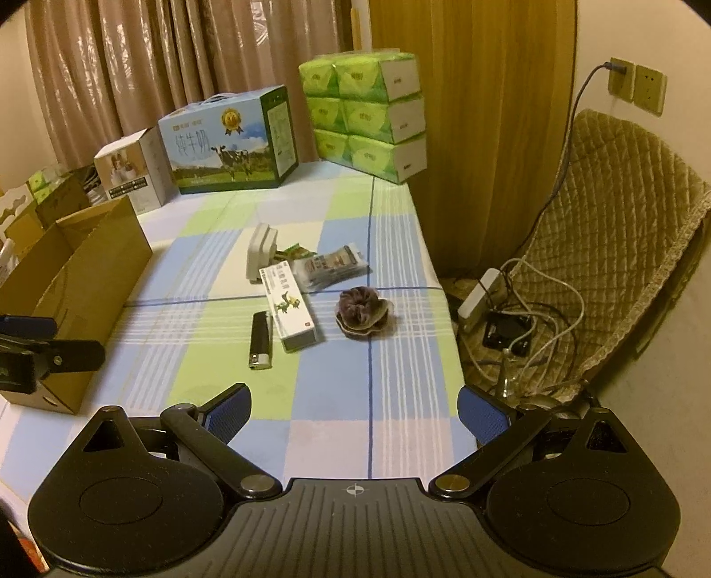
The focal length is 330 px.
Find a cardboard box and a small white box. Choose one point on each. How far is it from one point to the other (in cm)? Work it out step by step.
Cardboard box: at (225, 141), depth ≈ 58.3 cm
Small white box: at (292, 318), depth ≈ 35.6 cm
Difference in the image plane ≈ 40.0 cm
Depth difference = 58.3 − 35.6 = 22.7 cm
Total distance = √(difference in the image plane² + depth difference²) = √(40.0² + 22.7²) = 46.0 cm
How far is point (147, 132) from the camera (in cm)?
57.7
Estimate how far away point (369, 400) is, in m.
0.306
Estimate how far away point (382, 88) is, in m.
0.471
